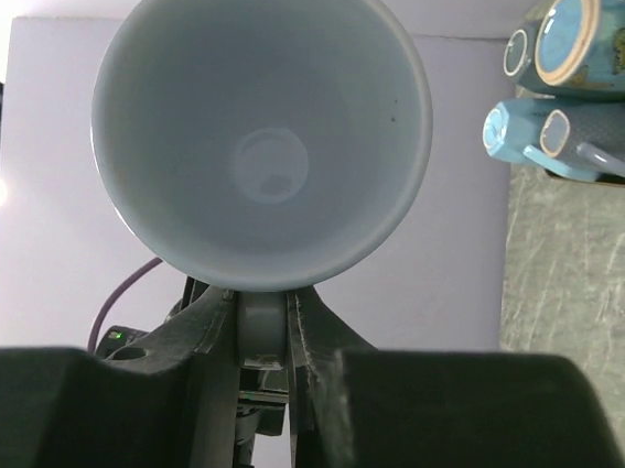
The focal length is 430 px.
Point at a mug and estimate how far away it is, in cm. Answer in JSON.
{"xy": [582, 135], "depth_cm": 39.0}
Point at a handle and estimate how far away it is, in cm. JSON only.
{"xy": [596, 154], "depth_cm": 38.3}
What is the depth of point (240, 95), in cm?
14.4
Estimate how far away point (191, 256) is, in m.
0.11
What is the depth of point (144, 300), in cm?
74.5
